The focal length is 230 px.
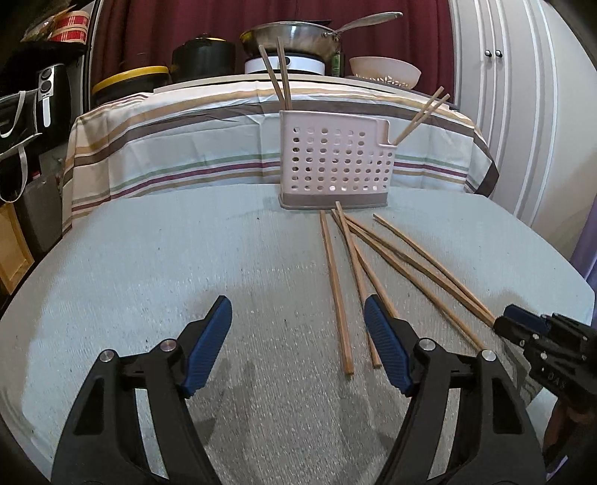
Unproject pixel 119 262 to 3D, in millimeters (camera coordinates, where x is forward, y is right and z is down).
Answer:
(214, -217, 25)

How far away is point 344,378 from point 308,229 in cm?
19.4

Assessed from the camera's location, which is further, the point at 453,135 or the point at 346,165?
the point at 453,135

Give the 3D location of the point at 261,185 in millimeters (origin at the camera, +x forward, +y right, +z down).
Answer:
(424, -71, -107)

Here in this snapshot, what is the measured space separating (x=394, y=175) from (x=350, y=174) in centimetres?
29.4

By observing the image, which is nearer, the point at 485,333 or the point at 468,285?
the point at 485,333

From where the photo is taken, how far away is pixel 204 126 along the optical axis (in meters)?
0.442

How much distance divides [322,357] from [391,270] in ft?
0.410

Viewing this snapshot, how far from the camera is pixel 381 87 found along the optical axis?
50.1 centimetres

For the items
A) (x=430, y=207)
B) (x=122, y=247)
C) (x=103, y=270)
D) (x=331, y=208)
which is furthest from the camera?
(x=430, y=207)

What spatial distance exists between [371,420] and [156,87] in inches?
35.23

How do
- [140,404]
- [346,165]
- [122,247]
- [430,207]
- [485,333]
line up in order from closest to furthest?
1. [140,404]
2. [485,333]
3. [122,247]
4. [346,165]
5. [430,207]

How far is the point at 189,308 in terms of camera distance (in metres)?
0.173

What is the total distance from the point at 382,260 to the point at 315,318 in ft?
0.360

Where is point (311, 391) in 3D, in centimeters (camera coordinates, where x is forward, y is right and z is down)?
(12.3, 0.8, 9.4)

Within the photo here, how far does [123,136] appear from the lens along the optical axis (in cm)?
40.8

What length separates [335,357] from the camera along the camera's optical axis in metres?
0.144

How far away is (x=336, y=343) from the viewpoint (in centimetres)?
15.4

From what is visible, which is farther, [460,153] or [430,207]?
[460,153]

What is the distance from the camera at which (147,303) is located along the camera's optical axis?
0.171 meters

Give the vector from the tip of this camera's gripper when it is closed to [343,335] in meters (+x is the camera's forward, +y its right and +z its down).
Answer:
(0.027, 0.033, 0.034)

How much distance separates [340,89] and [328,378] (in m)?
0.554

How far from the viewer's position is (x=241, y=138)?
0.470 m

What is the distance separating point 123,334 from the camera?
138 mm

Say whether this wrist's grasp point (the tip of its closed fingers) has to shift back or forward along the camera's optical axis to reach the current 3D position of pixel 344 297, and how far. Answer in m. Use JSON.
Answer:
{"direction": "forward", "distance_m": 0.064}

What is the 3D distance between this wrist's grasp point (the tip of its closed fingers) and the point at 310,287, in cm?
7.4

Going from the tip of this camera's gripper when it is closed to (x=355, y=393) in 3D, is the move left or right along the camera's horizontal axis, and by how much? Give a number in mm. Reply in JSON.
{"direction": "right", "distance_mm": 36}
